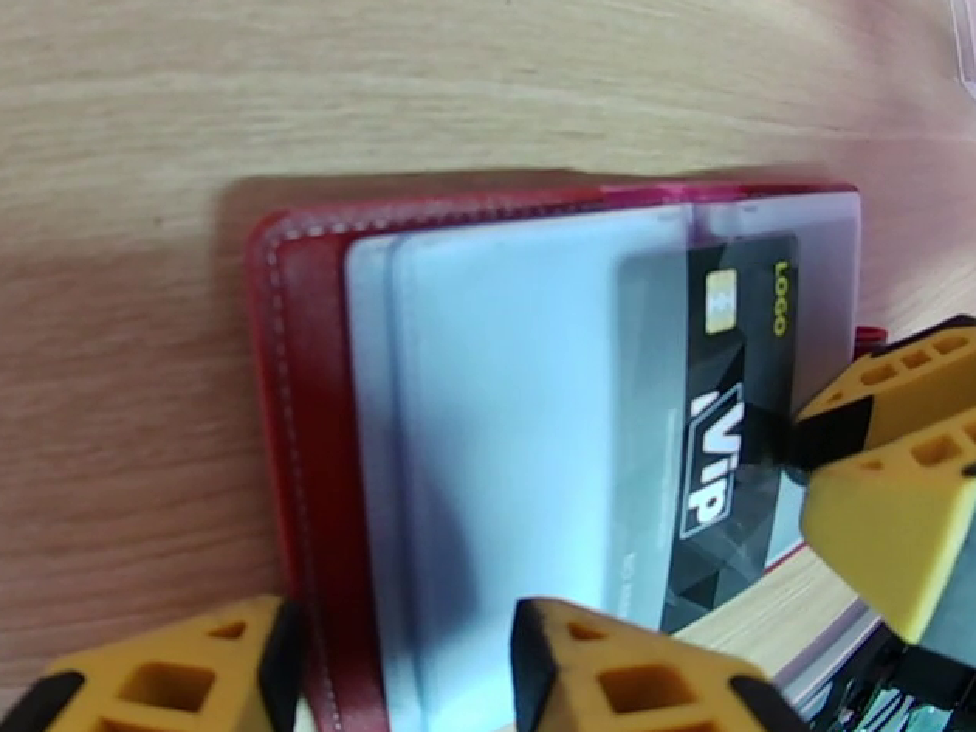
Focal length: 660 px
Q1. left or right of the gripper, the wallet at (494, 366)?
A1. right

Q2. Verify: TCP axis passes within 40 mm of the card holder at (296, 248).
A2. no

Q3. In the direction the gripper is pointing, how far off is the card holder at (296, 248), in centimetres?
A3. 1.7 cm

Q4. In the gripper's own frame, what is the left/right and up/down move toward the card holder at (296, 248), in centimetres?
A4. left by 1.4 cm, then up by 5.3 cm

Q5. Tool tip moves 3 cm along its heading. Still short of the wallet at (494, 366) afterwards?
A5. no

